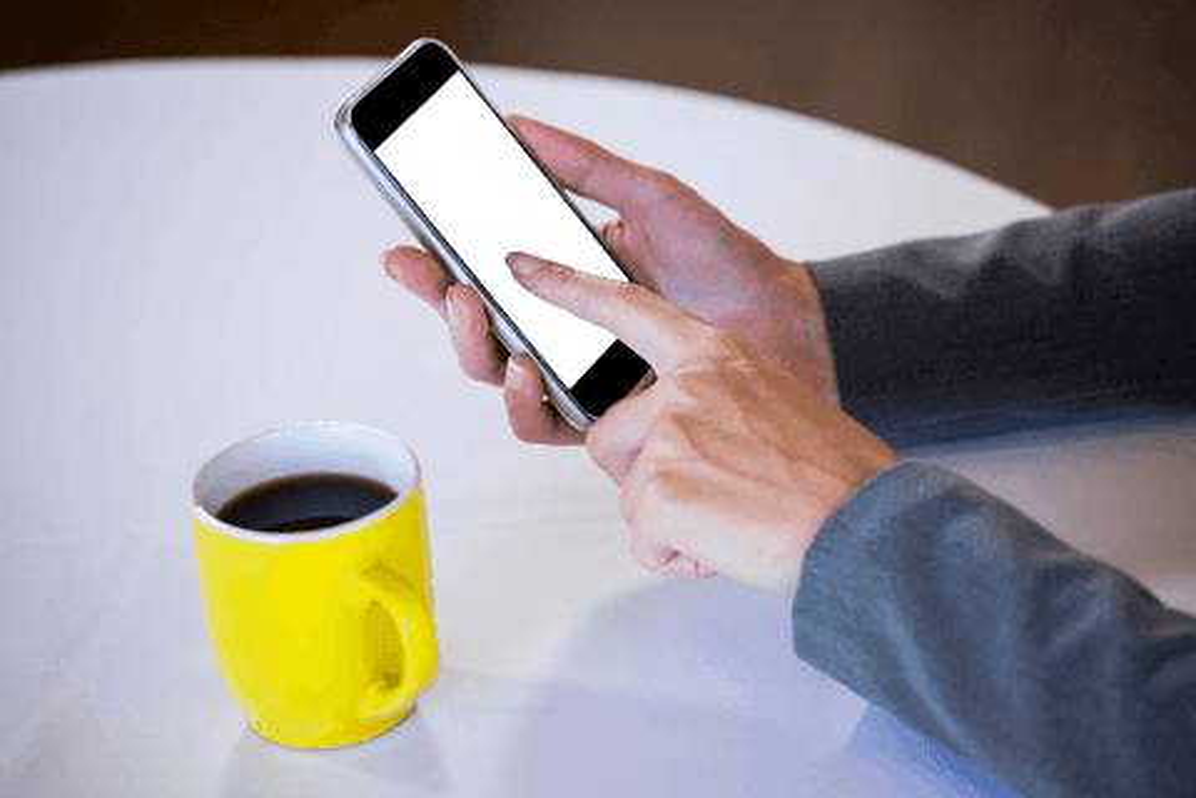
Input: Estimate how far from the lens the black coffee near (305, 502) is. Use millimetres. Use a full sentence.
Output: In camera coordinates, the black coffee near (305, 502) has a depth of 531 mm.
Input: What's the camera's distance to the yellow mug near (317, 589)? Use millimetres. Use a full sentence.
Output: The distance from the camera to the yellow mug near (317, 589) is 488 mm.
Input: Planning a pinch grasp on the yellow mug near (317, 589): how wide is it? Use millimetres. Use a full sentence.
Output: The real-world width of the yellow mug near (317, 589) is close to 70 mm.
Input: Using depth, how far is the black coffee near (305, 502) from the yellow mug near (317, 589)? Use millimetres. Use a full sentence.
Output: The yellow mug near (317, 589) lies at a distance from the black coffee near (305, 502) of about 50 mm.
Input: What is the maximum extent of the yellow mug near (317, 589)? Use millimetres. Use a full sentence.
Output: The maximum extent of the yellow mug near (317, 589) is roughly 99 mm.
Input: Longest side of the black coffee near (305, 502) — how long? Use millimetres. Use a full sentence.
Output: The overall length of the black coffee near (305, 502) works out to 58 mm.
